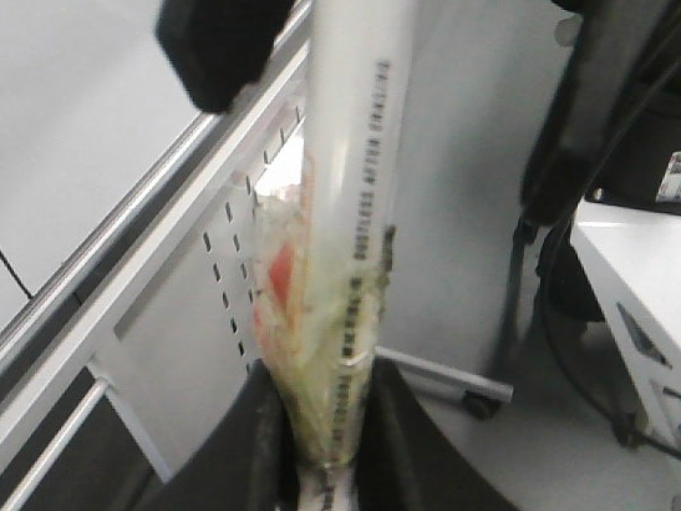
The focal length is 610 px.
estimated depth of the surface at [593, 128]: 0.077 metres
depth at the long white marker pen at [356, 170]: 0.088 metres
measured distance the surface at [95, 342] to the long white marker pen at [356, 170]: 0.377 metres
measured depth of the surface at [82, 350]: 0.407 metres
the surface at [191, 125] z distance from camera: 0.472 metres
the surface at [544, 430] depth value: 1.168 metres
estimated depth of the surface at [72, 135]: 0.357 metres
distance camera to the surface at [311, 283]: 0.095 metres
